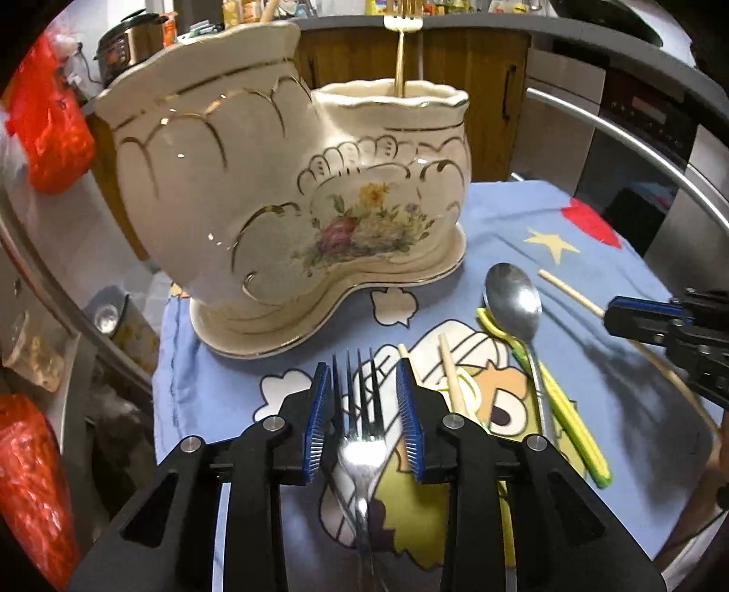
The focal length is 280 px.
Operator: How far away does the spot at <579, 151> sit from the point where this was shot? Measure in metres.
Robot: 0.358m.
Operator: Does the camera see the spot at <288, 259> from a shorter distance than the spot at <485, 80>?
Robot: Yes.
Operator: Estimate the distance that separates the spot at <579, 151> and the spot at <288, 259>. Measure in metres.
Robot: 0.570m.
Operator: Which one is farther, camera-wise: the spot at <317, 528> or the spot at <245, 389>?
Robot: The spot at <245, 389>.
